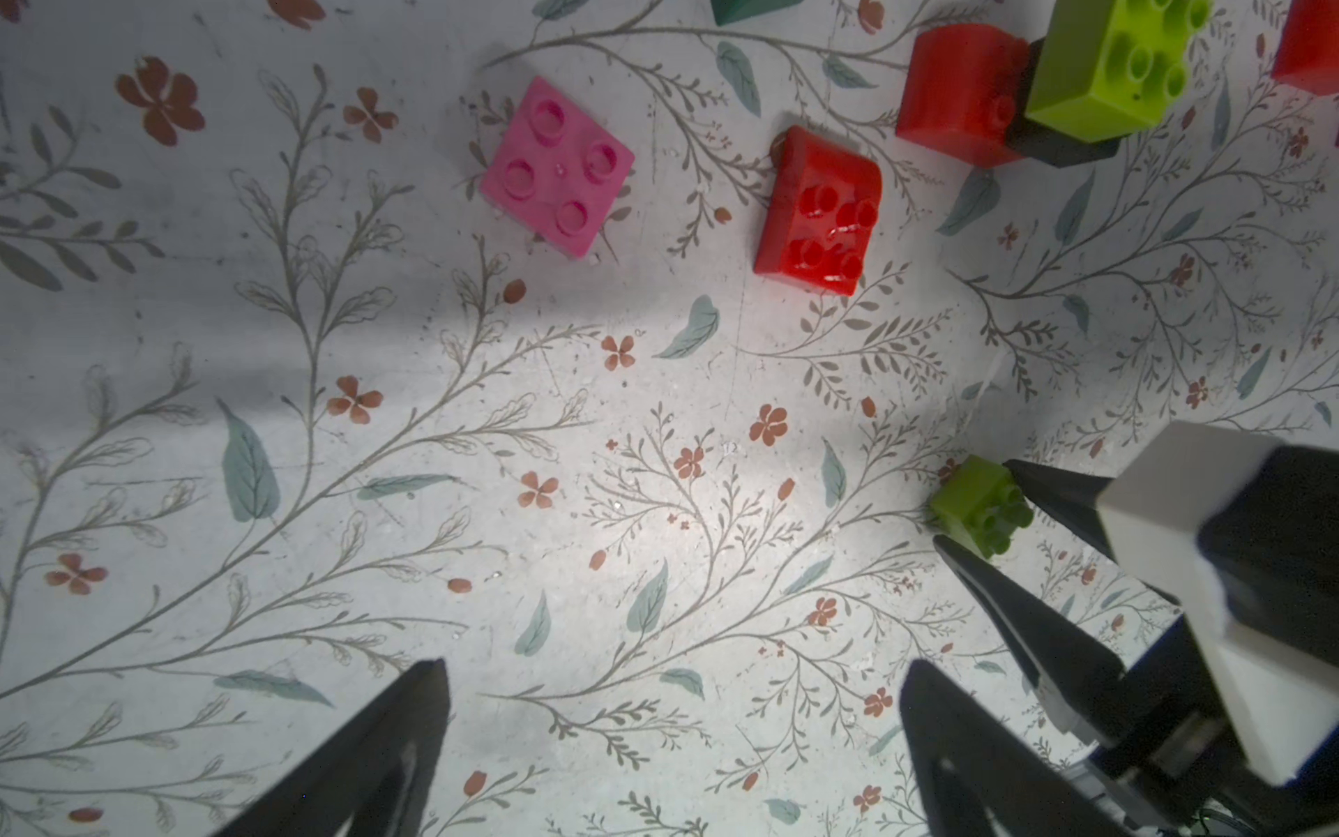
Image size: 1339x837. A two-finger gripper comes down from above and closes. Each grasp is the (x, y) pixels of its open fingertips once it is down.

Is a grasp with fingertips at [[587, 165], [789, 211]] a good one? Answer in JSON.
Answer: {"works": false, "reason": "finger_hits_object"}

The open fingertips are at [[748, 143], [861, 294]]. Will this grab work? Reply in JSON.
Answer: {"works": true}

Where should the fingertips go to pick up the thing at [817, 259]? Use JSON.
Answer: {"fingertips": [[748, 190], [875, 237]]}

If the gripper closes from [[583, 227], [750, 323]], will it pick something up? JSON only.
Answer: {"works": false, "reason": "finger_hits_object"}

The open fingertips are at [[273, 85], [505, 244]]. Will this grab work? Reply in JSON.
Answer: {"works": false, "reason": "finger_hits_object"}

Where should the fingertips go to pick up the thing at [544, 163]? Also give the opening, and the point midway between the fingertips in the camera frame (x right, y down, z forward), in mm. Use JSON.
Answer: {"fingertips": [[468, 117], [633, 238]], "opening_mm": 54, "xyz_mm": [-34, -66, 140]}

